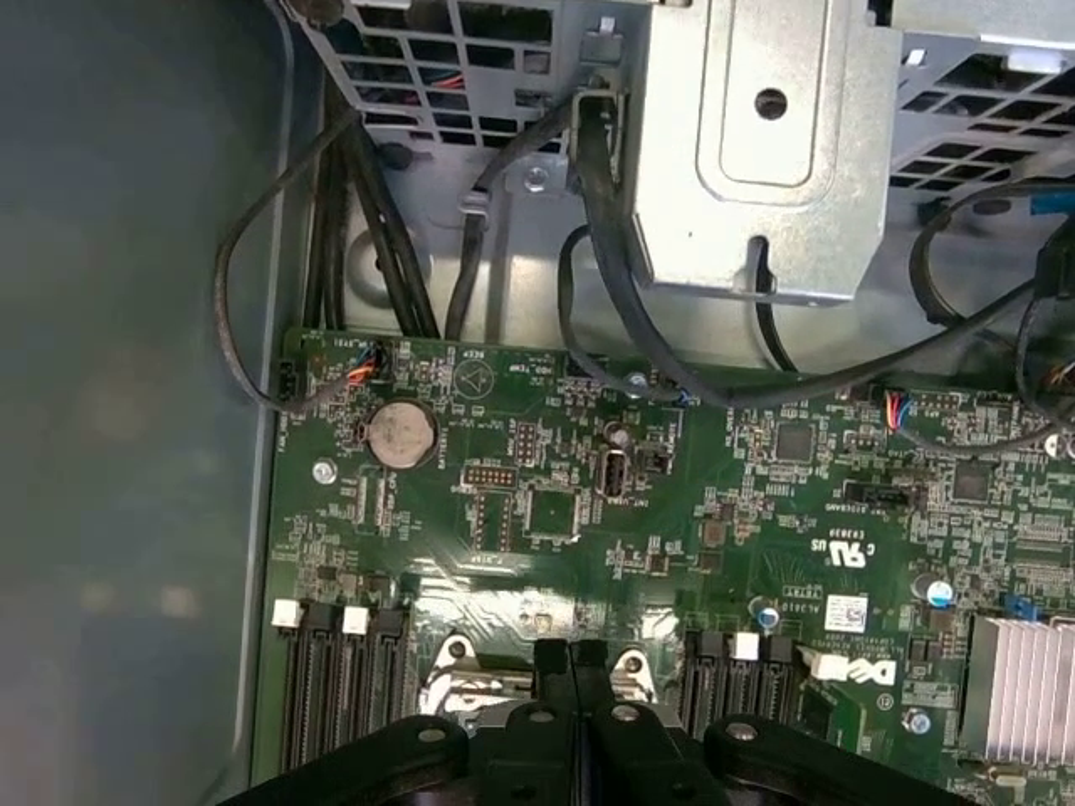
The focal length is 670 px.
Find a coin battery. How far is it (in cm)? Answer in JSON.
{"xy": [403, 434], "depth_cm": 20.2}
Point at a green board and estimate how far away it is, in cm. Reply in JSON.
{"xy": [556, 504], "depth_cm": 21.0}
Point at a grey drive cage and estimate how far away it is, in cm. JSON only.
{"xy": [766, 151], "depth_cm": 12.5}
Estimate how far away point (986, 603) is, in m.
0.211
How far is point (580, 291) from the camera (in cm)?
22.1
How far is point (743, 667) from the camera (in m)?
0.199
